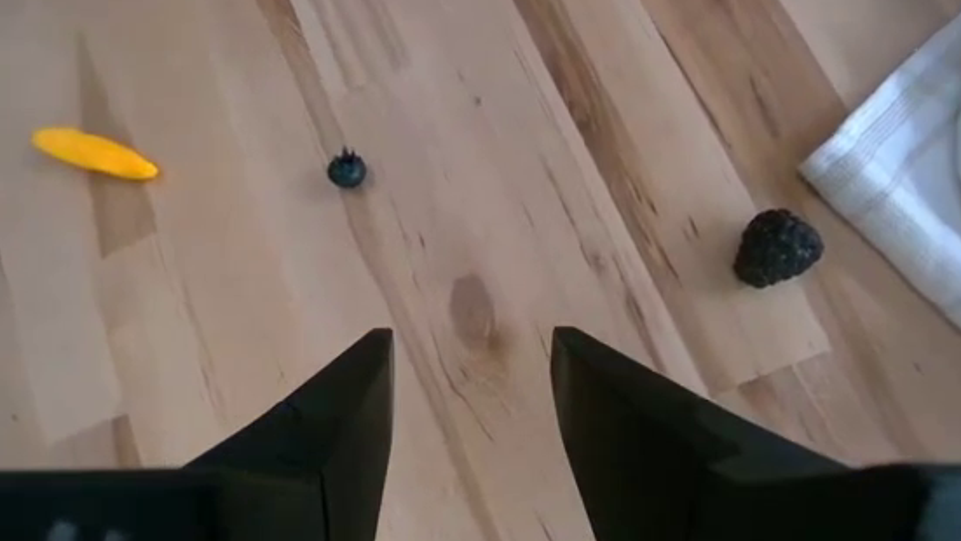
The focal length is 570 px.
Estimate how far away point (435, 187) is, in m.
0.227
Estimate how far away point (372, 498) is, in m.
0.083
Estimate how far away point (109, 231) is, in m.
0.255
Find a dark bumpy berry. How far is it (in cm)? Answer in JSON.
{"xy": [776, 248], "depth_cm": 18.2}
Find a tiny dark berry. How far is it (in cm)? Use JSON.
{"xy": [347, 170], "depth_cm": 22.4}
